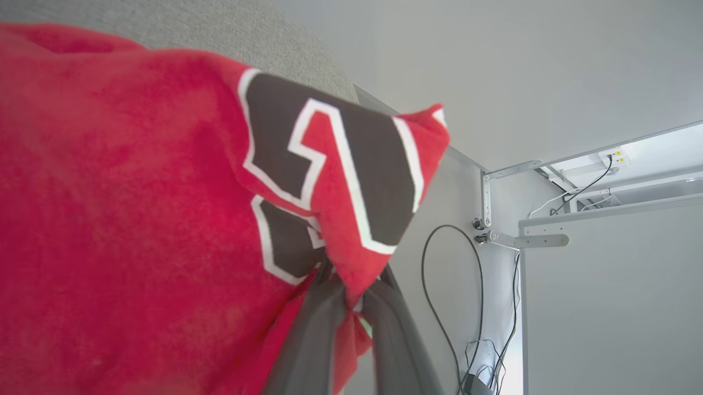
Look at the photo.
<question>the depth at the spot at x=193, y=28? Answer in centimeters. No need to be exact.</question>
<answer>19 cm.</answer>
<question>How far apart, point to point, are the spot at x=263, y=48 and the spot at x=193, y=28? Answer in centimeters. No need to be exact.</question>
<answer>5 cm.</answer>
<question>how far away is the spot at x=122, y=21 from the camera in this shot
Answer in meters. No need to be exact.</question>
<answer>0.16 m.</answer>
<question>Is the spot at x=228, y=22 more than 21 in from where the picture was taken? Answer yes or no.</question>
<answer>No.</answer>
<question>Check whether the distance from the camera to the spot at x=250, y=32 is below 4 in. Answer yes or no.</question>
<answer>No.</answer>
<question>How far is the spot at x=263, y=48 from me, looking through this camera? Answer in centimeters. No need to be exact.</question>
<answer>22 cm.</answer>
